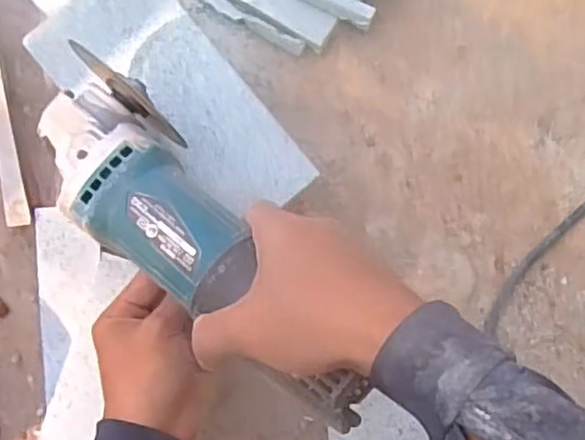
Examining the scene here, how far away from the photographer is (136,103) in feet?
1.36

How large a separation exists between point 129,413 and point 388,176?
248 millimetres

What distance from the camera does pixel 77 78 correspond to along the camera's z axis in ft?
1.53

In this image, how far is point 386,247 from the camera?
0.49m

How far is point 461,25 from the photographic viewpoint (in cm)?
51.1

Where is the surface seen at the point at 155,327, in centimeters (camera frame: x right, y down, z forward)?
(-8.2, 6.6, 40.3)

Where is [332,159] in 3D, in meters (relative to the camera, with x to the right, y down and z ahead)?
(0.030, -0.043, 0.502)

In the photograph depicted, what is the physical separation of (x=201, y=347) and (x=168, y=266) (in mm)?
49

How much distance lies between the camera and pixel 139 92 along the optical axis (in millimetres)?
416

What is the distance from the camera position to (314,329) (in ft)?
0.95

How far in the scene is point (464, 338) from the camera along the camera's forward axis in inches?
10.38

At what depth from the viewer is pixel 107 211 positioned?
36.5 cm

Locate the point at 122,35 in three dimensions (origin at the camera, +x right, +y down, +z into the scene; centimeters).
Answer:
(-11.5, -12.3, 47.4)

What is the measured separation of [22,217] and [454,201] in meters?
0.31

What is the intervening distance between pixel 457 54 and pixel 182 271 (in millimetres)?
281

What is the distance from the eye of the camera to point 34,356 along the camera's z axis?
0.49 m
